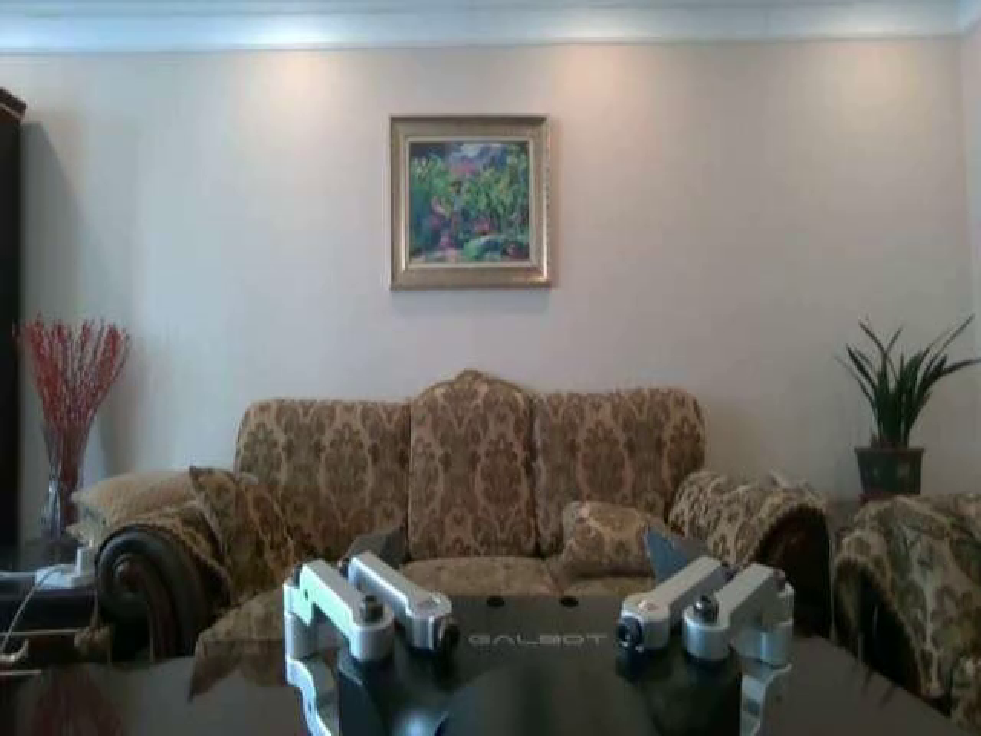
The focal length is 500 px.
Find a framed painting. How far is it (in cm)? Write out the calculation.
Location: (469, 201)
Endpoints: (391, 202), (551, 202)
Apparent size = 551 - 391 = 160 px
Actual size ≈ 79.9 cm
Depth = focal length * actual size / apparent size = 500 * 79.9 / 160 = 249.7 cm
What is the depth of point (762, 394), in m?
2.50
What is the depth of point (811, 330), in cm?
252.3
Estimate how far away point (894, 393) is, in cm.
228.1
